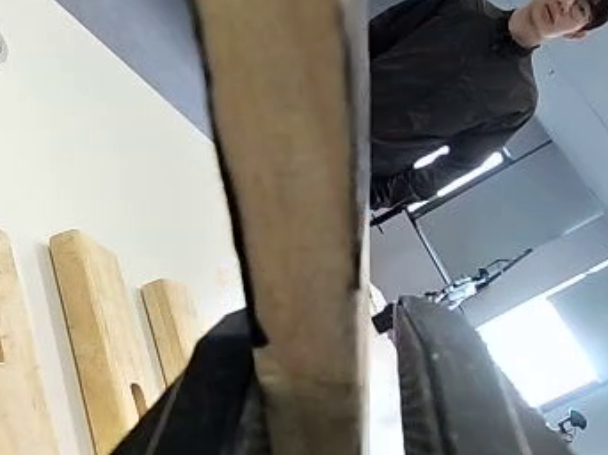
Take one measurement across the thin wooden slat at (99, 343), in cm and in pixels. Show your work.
Physical size ≈ 3.5 cm
Edge pixels: (73, 349), (139, 334)
Size in pixels = √((139 − 73)² + (349 − 334)²) = 68 px
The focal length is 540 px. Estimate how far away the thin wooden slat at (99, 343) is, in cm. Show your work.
Distance from the camera = focal length × physical size / size in pixels = 540 × 3.5 / 68 = 27.8 cm
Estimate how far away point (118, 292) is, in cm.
31.1
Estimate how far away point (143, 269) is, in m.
0.398
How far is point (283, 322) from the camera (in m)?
0.065
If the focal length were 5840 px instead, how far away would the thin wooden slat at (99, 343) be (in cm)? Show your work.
Distance from the camera = focal length × physical size / size in pixels = 5840 × 3.5 / 68 = 300.6 cm
